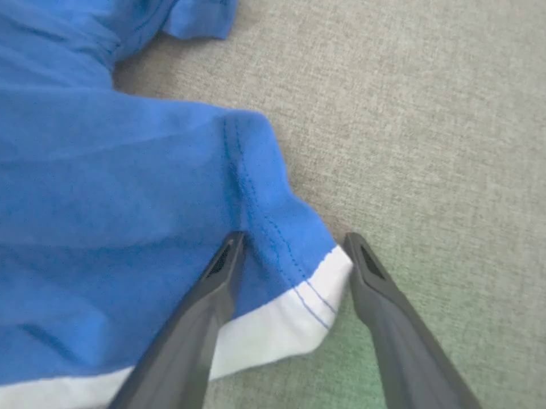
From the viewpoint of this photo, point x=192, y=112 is 3.5 inches away.
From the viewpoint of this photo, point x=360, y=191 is 4.2 inches away.
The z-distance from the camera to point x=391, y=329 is 2.7 inches.
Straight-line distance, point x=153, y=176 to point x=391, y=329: 3.0 inches.
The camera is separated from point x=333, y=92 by 4.6 inches.
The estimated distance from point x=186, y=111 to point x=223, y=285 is 2.1 inches.
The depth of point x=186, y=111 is 3.5 inches.
